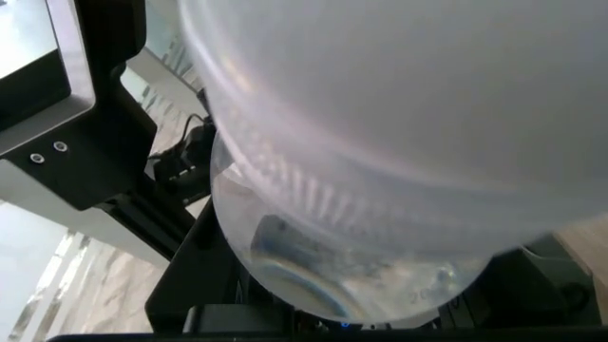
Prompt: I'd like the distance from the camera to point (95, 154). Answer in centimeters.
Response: 22.7

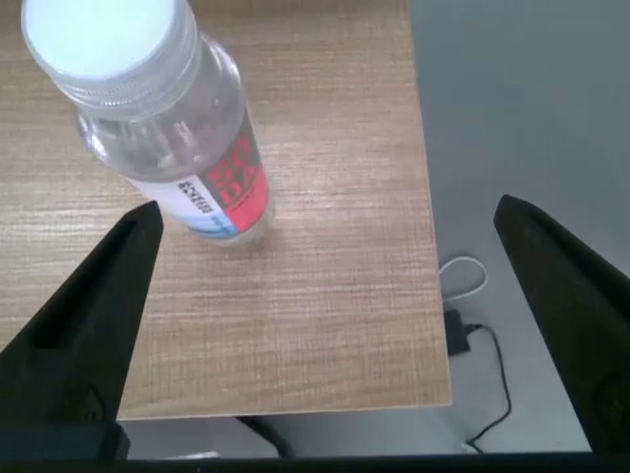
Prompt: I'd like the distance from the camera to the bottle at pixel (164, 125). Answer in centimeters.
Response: 11.8

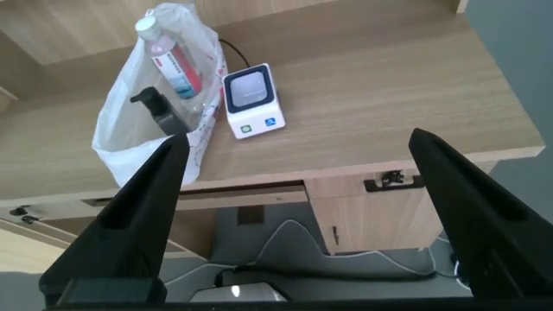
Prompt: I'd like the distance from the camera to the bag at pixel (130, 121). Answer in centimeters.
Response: 48.3

